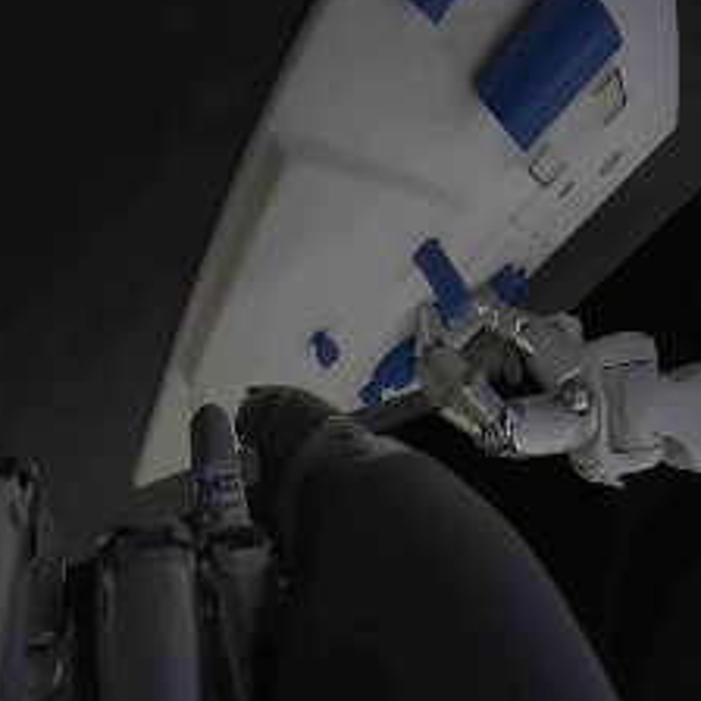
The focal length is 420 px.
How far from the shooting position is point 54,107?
0.275 feet

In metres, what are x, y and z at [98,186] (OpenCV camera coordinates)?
(-0.068, -0.041, 0.107)

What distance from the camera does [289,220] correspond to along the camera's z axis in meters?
0.151

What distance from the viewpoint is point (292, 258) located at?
0.168 meters

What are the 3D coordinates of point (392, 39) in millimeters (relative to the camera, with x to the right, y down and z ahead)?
(14, -82, 129)

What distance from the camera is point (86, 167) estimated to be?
0.328 ft

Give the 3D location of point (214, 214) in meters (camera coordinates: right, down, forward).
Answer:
(-0.046, -0.040, 0.146)

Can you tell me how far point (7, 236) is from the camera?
94mm

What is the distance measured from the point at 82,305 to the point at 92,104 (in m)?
0.060

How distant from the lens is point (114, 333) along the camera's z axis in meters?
0.148

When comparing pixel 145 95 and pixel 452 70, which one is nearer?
pixel 145 95

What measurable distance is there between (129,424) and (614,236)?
0.593m

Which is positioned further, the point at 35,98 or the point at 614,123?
the point at 614,123

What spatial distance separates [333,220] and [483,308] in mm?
223

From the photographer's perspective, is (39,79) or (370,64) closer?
(39,79)

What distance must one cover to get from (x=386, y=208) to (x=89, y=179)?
118 mm

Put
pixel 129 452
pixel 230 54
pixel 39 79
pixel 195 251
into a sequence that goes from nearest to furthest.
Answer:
pixel 39 79 → pixel 230 54 → pixel 195 251 → pixel 129 452

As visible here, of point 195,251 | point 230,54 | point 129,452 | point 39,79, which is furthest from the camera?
point 129,452

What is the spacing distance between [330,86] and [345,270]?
80 millimetres

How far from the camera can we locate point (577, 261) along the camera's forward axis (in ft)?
1.694

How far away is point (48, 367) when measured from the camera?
133mm

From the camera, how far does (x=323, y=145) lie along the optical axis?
0.147 metres

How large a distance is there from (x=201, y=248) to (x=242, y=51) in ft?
0.203
